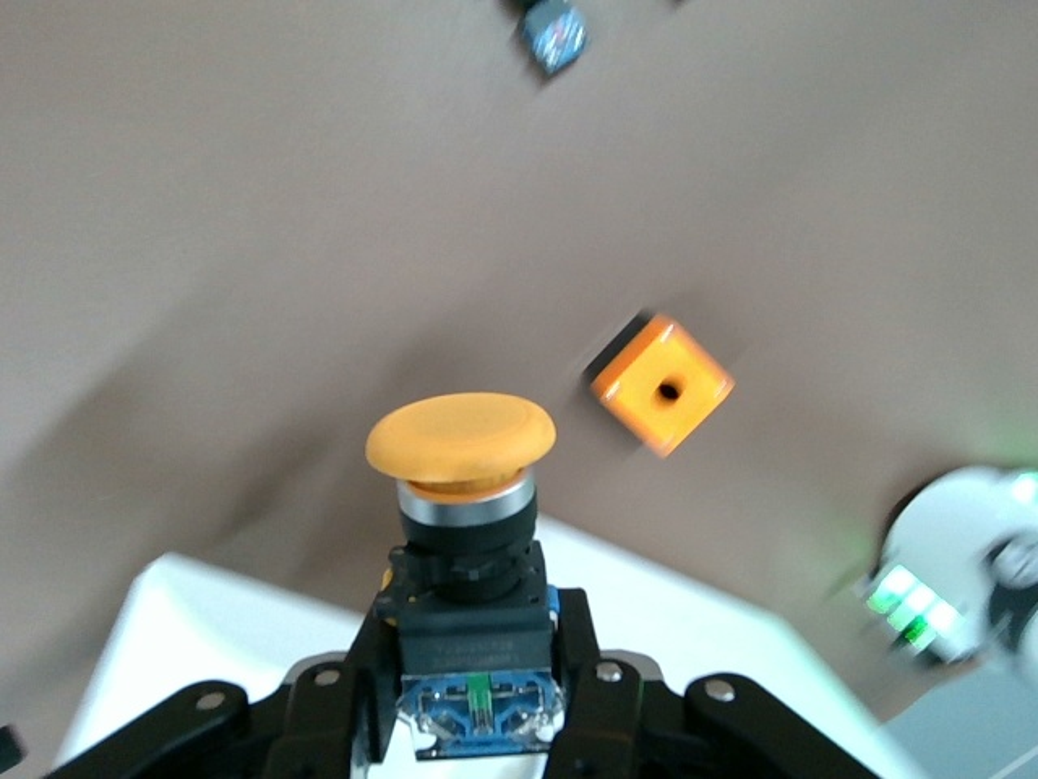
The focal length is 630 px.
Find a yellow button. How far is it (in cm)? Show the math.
Location: (466, 442)
Edges: (367, 443), (552, 443)
Size in the image = 552 - 367 = 185 px
Real size: about 4.0 cm
Distance from the camera = focal length * real size / size in the image = 630 * 4.0 / 185 = 13.6 cm
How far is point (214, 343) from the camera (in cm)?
48.1
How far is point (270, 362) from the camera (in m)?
0.492
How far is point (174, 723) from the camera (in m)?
0.102
